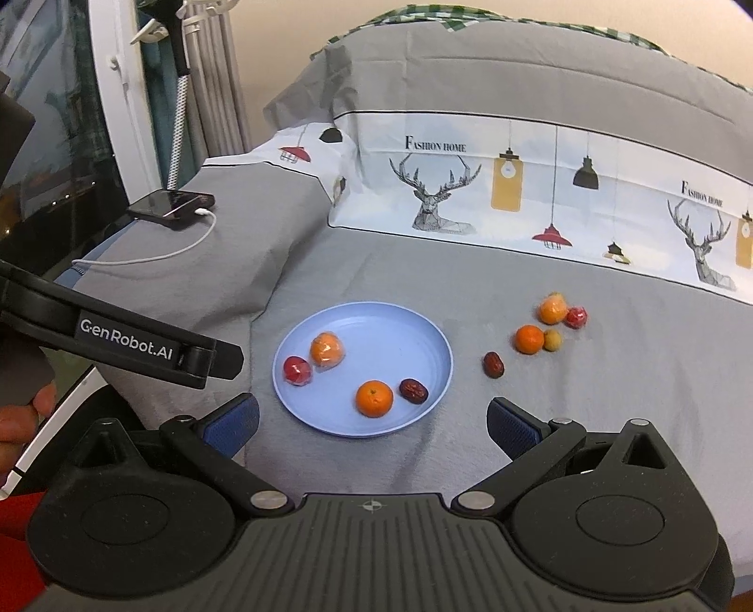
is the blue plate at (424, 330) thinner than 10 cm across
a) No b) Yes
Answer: a
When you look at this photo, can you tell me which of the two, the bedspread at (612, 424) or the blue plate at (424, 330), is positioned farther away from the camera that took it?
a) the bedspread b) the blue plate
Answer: b
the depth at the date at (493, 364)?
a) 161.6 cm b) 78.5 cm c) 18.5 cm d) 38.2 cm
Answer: d
